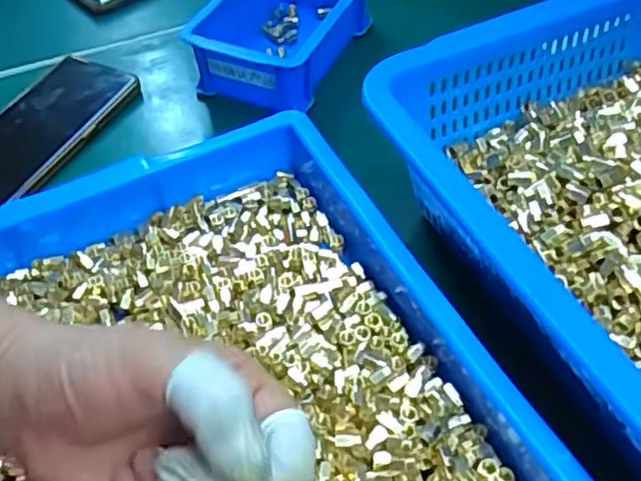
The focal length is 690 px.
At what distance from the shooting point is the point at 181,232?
410 millimetres

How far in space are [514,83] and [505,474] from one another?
0.724ft

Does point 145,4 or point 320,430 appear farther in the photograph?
point 145,4

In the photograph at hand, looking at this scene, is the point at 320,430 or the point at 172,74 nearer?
the point at 320,430

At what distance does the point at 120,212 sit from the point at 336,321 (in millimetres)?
148

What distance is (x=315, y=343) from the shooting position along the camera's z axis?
0.350 m

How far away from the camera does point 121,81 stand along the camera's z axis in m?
0.517

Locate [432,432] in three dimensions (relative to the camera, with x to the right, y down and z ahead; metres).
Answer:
(0.050, 0.085, 0.316)

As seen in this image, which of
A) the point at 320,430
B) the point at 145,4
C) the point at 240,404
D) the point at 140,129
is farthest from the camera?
the point at 145,4

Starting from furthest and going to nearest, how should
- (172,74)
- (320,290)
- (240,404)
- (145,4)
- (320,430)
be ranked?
(145,4)
(172,74)
(320,290)
(320,430)
(240,404)

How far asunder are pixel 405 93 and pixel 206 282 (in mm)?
151

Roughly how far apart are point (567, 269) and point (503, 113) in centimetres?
13.3

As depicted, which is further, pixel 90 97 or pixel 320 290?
pixel 90 97

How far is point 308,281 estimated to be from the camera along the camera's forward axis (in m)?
0.380

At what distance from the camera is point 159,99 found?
51.7 centimetres

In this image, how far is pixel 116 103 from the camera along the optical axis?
19.73 inches

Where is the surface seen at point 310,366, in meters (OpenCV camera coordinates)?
(-0.005, 0.061, 0.340)

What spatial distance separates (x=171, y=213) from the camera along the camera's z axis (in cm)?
41.8

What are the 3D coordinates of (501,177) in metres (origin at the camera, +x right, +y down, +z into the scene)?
(0.097, -0.034, 0.379)

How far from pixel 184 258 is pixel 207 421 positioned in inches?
7.98

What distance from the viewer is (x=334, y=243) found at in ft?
1.325

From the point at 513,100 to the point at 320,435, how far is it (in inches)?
9.13

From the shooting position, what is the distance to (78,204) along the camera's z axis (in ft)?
1.280
